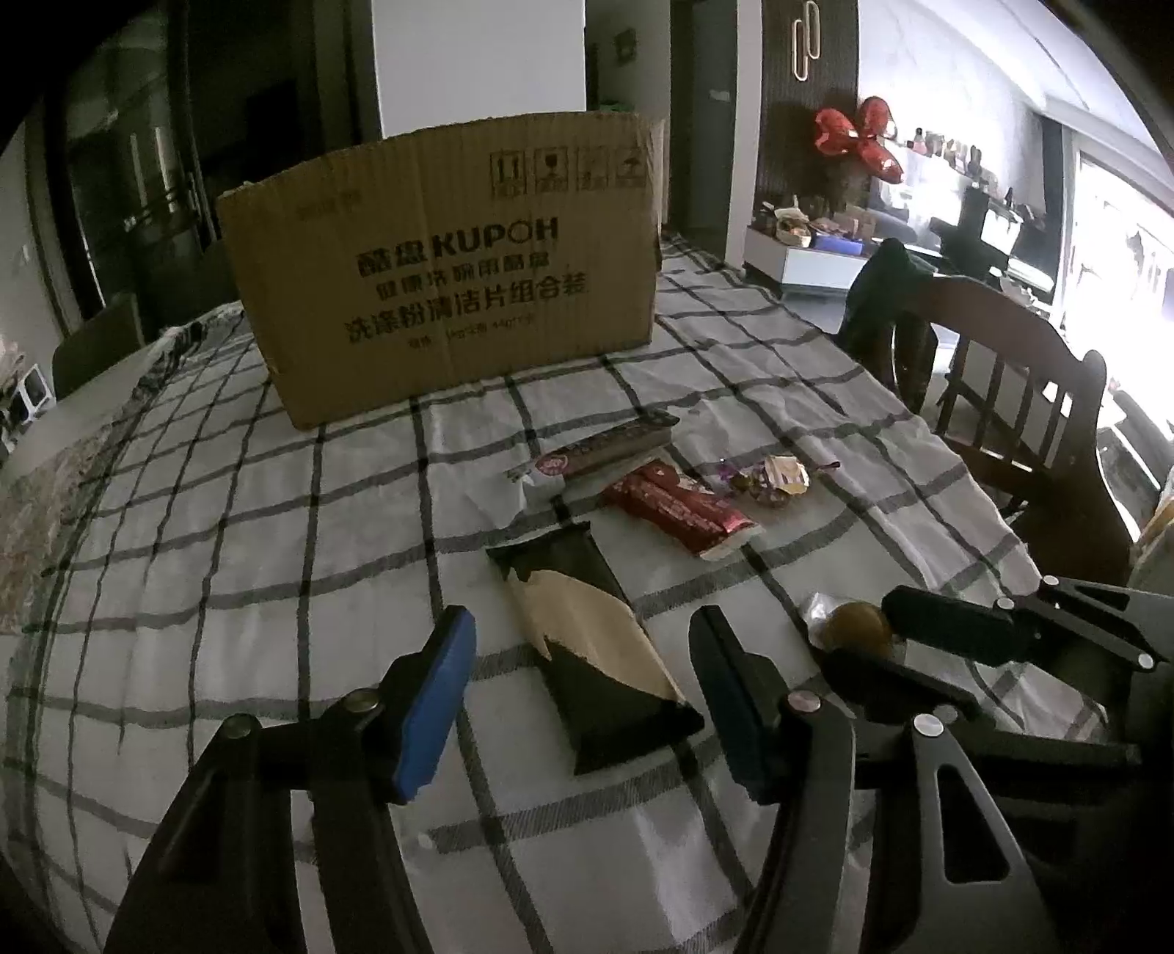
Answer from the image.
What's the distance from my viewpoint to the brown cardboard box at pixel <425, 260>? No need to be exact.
Roughly 19 cm
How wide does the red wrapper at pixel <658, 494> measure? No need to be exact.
Roughly 2 cm
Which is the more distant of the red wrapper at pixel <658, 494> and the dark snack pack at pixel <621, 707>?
The red wrapper
